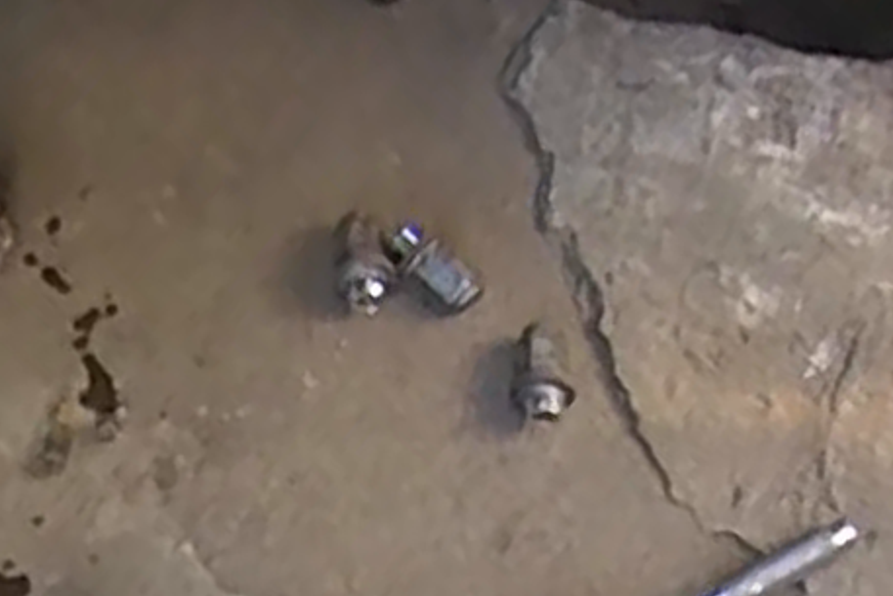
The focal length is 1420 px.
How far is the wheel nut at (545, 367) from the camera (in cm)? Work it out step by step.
Opposite edges: (522, 332), (559, 419)
Physical span ≈ 4.3 cm
Apparent span = sqrt((559 - 522)^2 + (419 - 332)^2) = 95 px
Distance = focal length * physical span / apparent span = 1420 * 4.3 / 95 = 64.3 cm
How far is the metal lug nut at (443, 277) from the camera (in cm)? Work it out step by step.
Opposite edges: (416, 251), (471, 306)
Physical span ≈ 3.6 cm
Apparent span = sqrt((471 - 416)^2 + (306 - 251)^2) = 78 px
Distance = focal length * physical span / apparent span = 1420 * 3.6 / 78 = 65.5 cm
